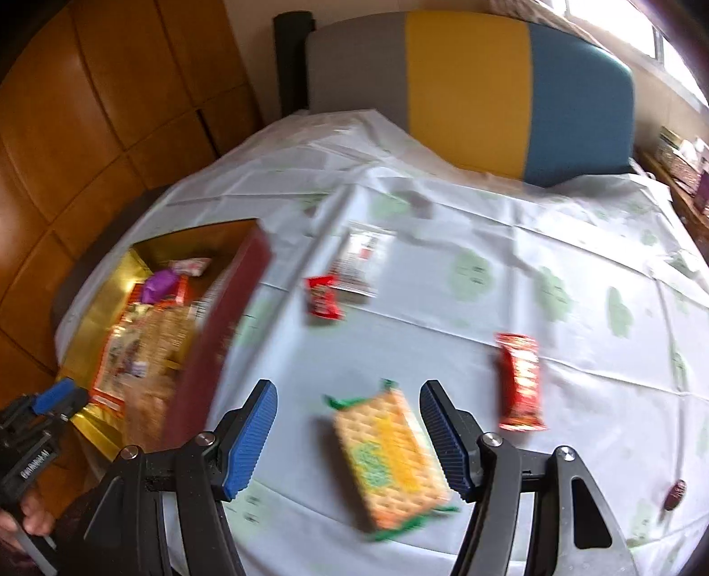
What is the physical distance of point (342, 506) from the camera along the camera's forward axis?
14.1 centimetres

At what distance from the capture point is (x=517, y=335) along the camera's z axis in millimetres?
197

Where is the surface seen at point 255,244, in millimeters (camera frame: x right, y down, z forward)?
(-98, -45, 262)

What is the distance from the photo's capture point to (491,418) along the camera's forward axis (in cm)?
16.8

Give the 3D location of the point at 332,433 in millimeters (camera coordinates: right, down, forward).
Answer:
(-15, 103, 177)

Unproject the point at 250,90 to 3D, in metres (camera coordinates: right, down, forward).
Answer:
(-0.522, -1.042, 1.092)

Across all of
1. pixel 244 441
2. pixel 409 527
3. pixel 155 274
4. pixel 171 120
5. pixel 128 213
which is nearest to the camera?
pixel 244 441

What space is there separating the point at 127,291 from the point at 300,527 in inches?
16.37

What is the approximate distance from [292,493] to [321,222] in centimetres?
27.6

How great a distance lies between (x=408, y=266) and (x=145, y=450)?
0.29 metres

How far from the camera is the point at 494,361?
0.20 metres

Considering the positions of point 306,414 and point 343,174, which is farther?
point 343,174

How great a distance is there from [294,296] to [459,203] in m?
0.23

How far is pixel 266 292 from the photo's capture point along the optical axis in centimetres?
27.2

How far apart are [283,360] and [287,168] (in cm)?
39.0

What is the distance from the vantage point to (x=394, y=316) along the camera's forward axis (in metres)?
0.23

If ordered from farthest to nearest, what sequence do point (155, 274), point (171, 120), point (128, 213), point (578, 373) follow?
point (171, 120), point (128, 213), point (155, 274), point (578, 373)

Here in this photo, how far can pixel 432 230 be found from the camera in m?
0.29

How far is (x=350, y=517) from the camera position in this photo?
0.444 feet

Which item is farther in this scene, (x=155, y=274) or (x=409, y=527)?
(x=155, y=274)

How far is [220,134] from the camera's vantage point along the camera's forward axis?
103.2 centimetres

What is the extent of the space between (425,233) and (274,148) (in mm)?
478

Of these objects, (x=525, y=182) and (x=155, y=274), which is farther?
(x=525, y=182)
